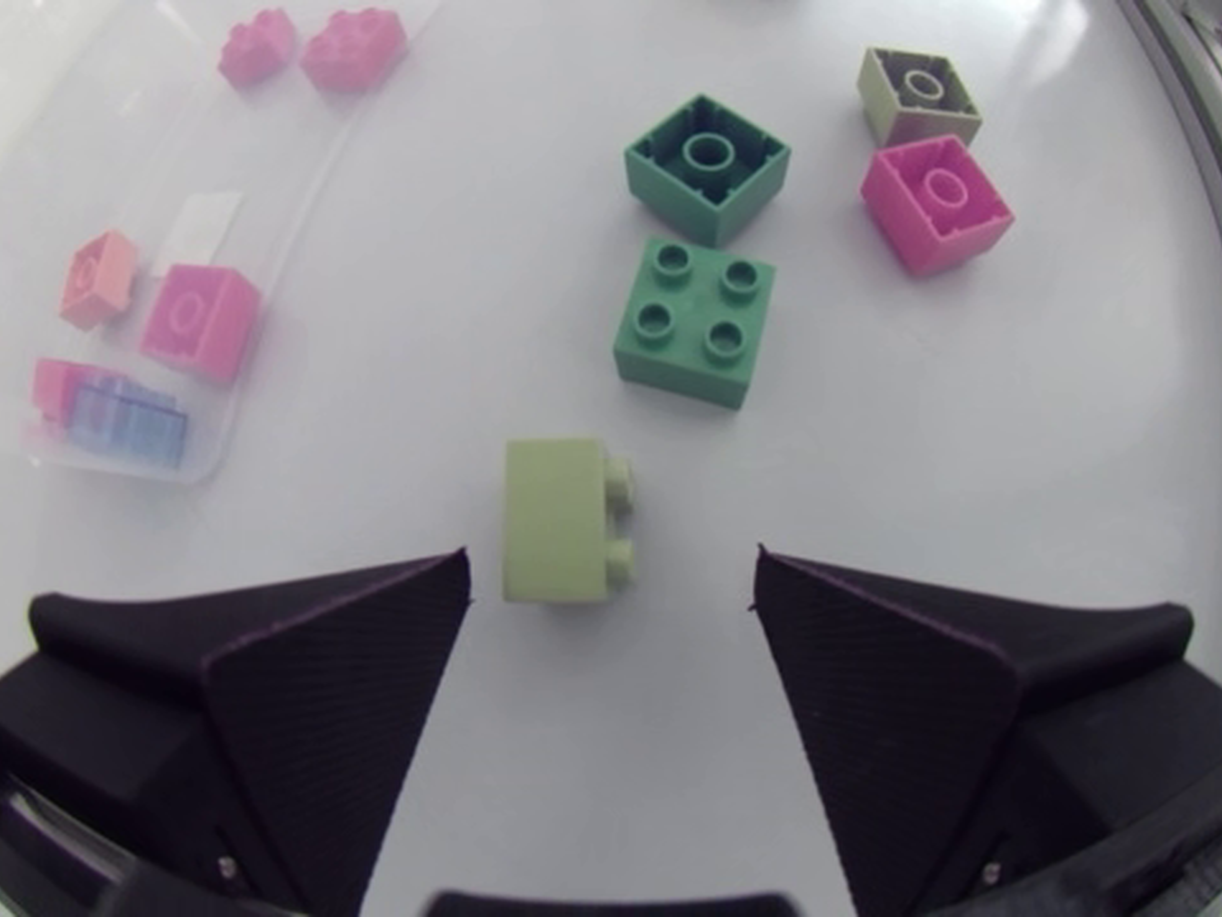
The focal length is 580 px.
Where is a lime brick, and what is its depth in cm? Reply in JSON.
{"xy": [563, 520], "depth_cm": 10.6}
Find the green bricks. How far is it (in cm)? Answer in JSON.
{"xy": [698, 324], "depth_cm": 12.6}
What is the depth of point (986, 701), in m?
0.04
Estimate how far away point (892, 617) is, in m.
0.06
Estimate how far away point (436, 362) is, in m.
0.15
